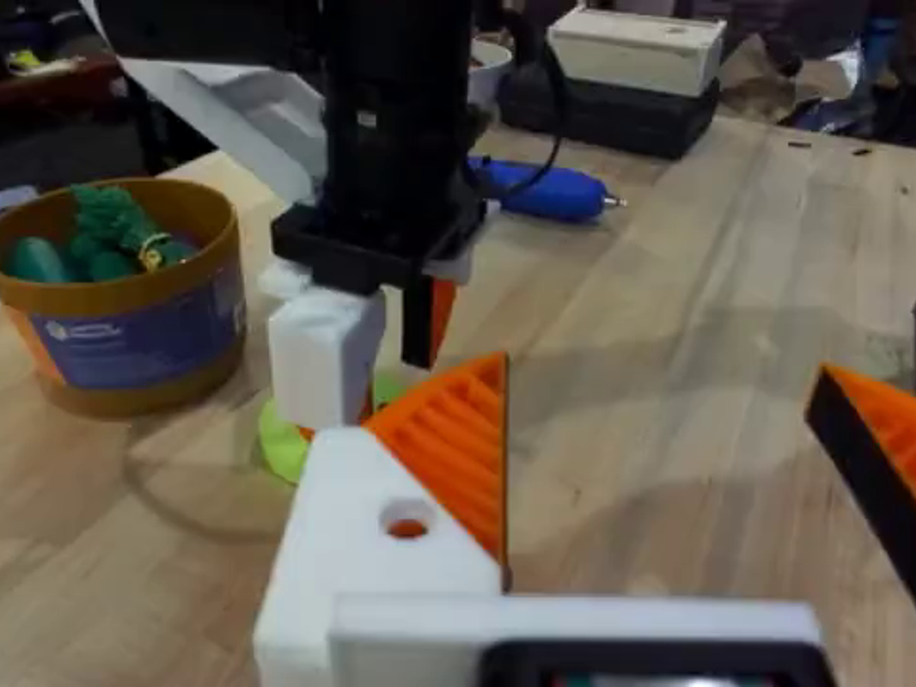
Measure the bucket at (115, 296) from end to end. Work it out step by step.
True size: about 14.8 cm
Edges: (98, 183), (136, 414)
Size in pixels = sqrt((136 - 98)^2 + (414 - 183)^2) = 234 px
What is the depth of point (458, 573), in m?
0.12
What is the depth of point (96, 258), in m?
0.42
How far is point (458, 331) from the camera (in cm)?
49.9
